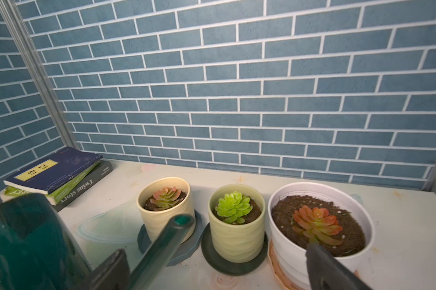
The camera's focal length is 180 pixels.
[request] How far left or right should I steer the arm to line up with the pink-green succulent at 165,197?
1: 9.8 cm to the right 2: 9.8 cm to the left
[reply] 2
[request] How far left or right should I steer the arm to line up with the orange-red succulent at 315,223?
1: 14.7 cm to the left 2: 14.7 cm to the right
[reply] 2
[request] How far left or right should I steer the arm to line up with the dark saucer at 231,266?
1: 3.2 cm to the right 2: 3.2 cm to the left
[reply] 1
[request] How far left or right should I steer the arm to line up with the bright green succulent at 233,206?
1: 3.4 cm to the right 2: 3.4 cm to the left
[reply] 1
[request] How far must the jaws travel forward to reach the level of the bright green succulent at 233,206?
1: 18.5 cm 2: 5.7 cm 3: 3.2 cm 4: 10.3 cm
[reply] 1
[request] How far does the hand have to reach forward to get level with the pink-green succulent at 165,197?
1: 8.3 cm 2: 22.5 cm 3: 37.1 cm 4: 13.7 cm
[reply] 2
